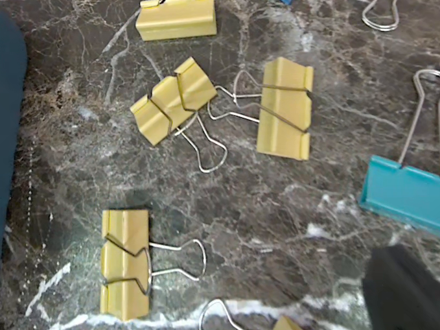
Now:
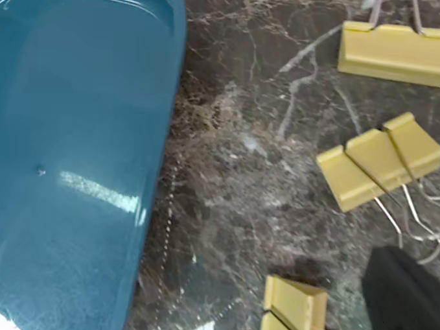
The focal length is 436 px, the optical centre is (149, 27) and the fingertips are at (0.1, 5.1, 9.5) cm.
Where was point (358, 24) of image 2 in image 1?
[150, 2]
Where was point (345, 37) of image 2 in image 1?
[141, 14]
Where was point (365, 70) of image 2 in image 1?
[155, 33]
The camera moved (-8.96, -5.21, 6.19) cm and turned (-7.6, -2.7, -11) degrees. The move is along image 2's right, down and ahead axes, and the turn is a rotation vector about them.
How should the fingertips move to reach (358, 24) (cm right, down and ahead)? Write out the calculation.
Match in image 1: (150, 2)
Lens distortion: small
Without the rotation = (150, 2) rotated by (7.6, 2.7, 11) degrees = (181, -54)
Parallax in x = 181 - 358 = -177 px
Pixels from centre = 181 - 149 = 32 px
Depth = (focal length * move right - pixels from centre * move ahead) / parallax = (436 * (-8.96) - 32 * 6.19) / (-177) = (-3906.56 - 198.08) / (-177) = -4104.64 / (-177) = 23.2 cm
Right of the camera = (x - centre x) * depth / focal length = (358 - 149) * 23.2 / 436 = 11.1 cm
Down from the camera = (y - centre y) * depth / focal length = (24 - 27) * 23.2 / 436 = -0.2 cm
Offset = (right, down, depth) - fingertips = (11.1, -0.2, 23.2) - (0.1, 5.1, 9.5) = (11.0, -5.3, 13.7) cm
Between the fingers? no
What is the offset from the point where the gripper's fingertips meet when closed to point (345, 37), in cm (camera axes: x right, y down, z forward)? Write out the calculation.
Match in image 1: (141, 14)
Lens distortion: small
Without the rotation = (141, 14) rotated by (7.6, 2.7, 11) degrees = (170, -43)
Parallax in x = 170 - 345 = -175 px
Pixels from centre = 170 - 149 = 21 px
Depth = (focal length * move right - pixels from centre * move ahead) / parallax = (436 * (-8.96) - 21 * 6.19) / (-175) = (-3906.56 - 129.99) / (-175) = -4036.55 / (-175) = 23.1 cm
Right of the camera = (x - centre x) * depth / focal length = (345 - 149) * 23.1 / 436 = 10.4 cm
Down from the camera = (y - centre y) * depth / focal length = (37 - 27) * 23.1 / 436 = 0.5 cm
Offset = (right, down, depth) - fingertips = (10.4, 0.5, 23.1) - (0.1, 5.1, 9.5) = (10.3, -4.6, 13.6) cm
Between the fingers? no
